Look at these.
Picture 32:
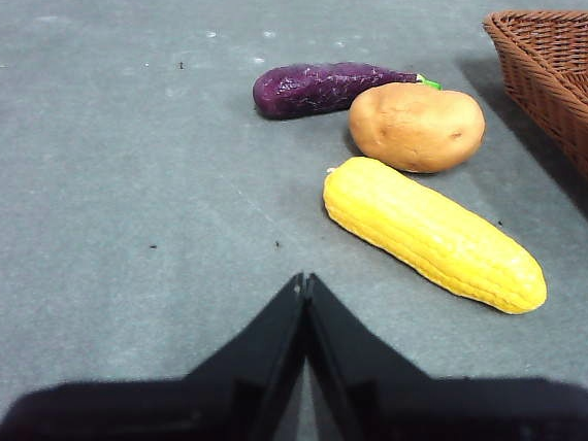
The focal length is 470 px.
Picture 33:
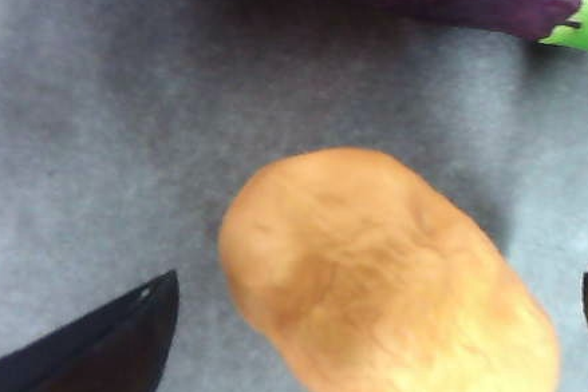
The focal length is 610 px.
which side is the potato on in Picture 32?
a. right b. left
a. right
